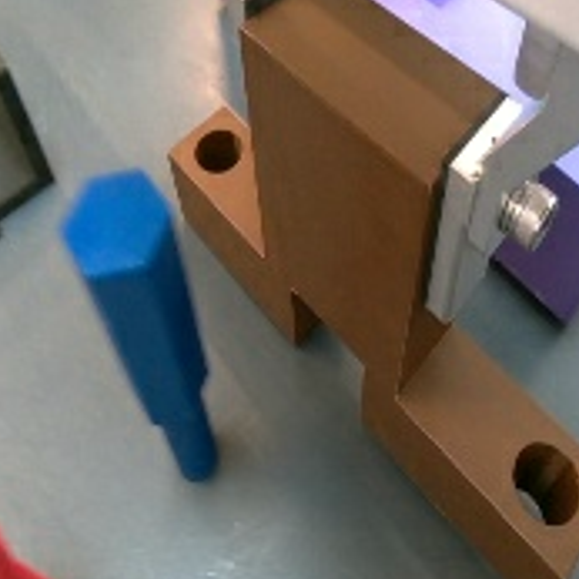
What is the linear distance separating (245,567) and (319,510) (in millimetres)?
28

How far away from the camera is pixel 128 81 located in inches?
10.94

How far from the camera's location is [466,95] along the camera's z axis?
115mm

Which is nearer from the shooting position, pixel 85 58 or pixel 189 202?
pixel 189 202

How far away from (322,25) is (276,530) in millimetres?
122

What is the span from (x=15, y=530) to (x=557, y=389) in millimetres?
201

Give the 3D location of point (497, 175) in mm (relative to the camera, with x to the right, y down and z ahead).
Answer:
(42, -17, 102)

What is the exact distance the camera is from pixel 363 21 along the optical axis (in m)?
0.130

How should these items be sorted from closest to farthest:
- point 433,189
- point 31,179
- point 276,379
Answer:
1. point 433,189
2. point 276,379
3. point 31,179

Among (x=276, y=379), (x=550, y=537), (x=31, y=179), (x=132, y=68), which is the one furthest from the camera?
(x=132, y=68)

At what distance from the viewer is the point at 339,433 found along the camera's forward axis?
0.193 meters

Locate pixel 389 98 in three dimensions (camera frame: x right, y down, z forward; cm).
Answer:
(2.3, -3.2, 11.7)

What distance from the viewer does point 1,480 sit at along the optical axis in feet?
0.624

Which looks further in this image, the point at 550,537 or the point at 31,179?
the point at 31,179

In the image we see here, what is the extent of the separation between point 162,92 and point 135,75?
0.059ft

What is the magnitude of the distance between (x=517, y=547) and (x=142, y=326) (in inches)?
4.42

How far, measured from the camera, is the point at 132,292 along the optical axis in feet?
0.356

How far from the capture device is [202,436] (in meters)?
0.167

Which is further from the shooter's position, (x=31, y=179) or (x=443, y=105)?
(x=31, y=179)

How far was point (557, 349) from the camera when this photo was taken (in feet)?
0.672

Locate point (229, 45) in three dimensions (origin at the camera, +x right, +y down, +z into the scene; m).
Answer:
(-0.032, -0.100, 0.289)

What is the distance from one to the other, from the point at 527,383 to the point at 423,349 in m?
0.068

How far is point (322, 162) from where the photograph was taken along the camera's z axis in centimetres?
13.0
